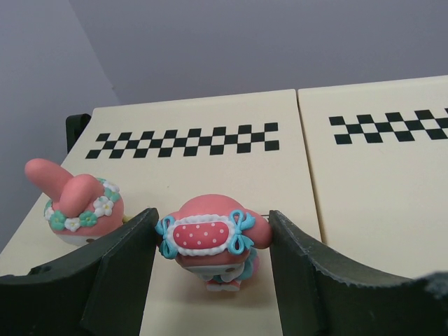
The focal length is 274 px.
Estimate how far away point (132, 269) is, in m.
0.10
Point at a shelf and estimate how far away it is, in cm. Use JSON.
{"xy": [231, 105], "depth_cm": 28.2}
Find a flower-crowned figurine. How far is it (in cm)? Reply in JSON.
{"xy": [80, 206], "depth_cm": 15.1}
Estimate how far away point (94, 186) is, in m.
0.16
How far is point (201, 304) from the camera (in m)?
0.15
